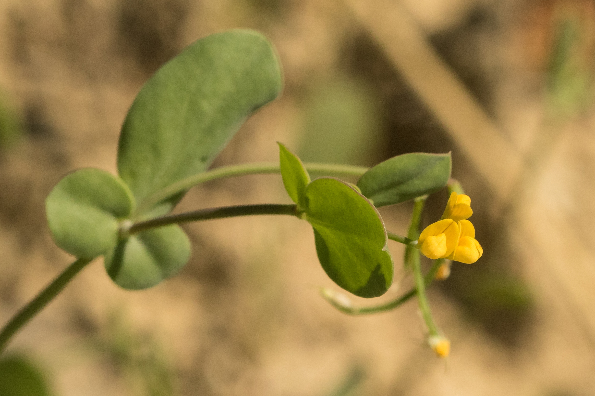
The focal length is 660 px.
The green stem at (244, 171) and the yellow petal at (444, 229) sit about 1.0 inches from each other.
